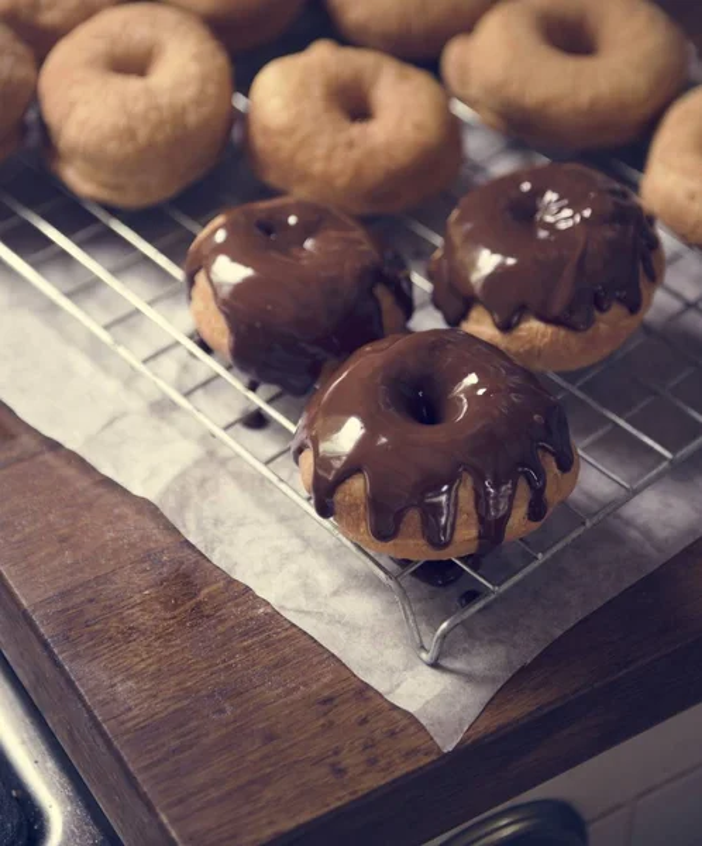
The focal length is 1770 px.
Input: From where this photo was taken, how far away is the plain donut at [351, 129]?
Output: Roughly 66.2 cm.
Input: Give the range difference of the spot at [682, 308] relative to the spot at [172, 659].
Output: Roughly 10.9 cm.
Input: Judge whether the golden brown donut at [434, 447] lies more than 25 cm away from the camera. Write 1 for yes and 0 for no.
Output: 1
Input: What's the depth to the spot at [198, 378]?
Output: Roughly 62.4 cm.
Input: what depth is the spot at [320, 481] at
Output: Roughly 53.5 cm.
